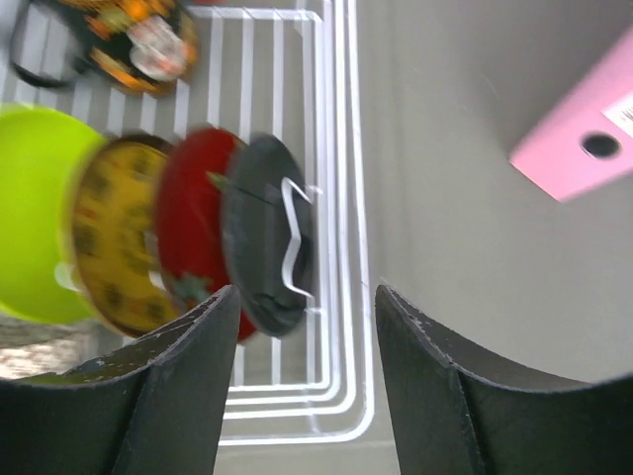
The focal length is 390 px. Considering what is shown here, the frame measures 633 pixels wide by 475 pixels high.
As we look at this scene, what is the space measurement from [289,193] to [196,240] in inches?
3.12

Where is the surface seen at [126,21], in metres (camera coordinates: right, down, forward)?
(-0.139, -0.160, 0.280)

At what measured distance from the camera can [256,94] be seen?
0.393 metres

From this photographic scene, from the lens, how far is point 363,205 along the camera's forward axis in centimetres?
38.1

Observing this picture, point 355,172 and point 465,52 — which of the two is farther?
point 465,52

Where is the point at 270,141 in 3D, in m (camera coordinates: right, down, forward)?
(-0.033, -0.071, 0.276)

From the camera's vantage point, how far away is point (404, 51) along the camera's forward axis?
425mm

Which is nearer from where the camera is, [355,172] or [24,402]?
[24,402]

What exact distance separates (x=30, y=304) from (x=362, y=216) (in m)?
0.270

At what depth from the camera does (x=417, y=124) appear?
0.408 m

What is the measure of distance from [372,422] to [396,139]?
0.275 meters

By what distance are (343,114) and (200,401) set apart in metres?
0.352

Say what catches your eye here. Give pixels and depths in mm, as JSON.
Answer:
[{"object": "black plate", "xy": [259, 238], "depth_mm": 260}]

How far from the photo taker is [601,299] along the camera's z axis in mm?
391

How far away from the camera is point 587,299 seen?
38.9 centimetres

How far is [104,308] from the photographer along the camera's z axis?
0.235 metres

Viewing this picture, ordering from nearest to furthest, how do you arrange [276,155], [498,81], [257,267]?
1. [257,267]
2. [276,155]
3. [498,81]

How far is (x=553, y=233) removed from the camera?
1.312 ft
